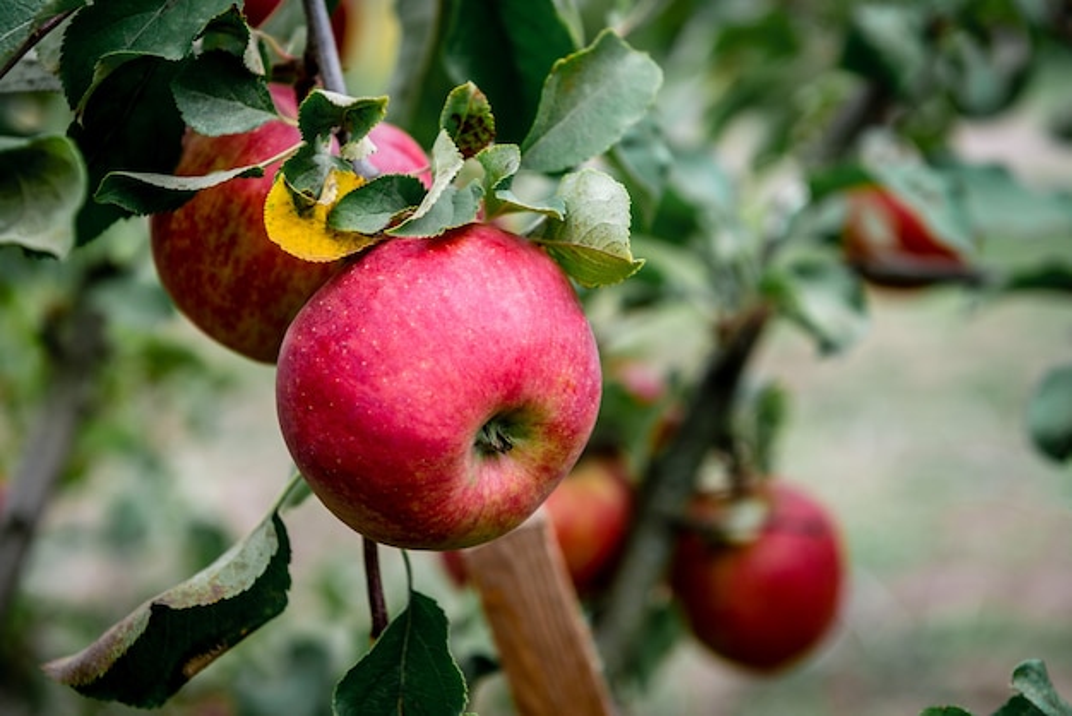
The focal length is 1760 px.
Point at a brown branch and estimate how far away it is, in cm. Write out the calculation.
Pixel: (672, 492)
Endpoints: (607, 674), (757, 307)
Size in pixels = sqrt((757 - 607)^2 + (674 - 307)^2) = 396 px
Physical size: about 17.7 cm
Distance from the camera = focal length * physical size / size in pixels = 1760 * 17.7 / 396 = 78.7 cm
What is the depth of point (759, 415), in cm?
83.4
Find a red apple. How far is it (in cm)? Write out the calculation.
Pixel: (440, 386)
Endpoints: (321, 499), (560, 269)
Size in pixels = sqrt((560 - 321)^2 + (499 - 269)^2) = 332 px
Physical size: about 7.6 cm
Distance from the camera = focal length * physical size / size in pixels = 1760 * 7.6 / 332 = 40.3 cm
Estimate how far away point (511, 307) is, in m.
0.41
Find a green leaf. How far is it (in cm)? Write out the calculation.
Pixel: (185, 624)
Endpoints: (79, 692), (290, 552)
Size in pixels = sqrt((290 - 79)^2 + (692 - 552)^2) = 253 px
Physical size: about 6.4 cm
Distance from the camera = focal length * physical size / size in pixels = 1760 * 6.4 / 253 = 44.5 cm
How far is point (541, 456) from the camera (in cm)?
42.0
